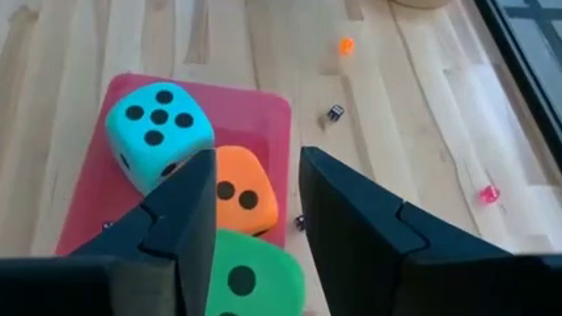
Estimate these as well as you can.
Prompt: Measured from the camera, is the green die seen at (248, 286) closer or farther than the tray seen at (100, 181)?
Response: Closer

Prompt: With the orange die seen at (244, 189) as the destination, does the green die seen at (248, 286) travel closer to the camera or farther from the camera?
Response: Farther

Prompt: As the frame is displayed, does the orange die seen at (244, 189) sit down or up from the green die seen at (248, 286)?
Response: Up

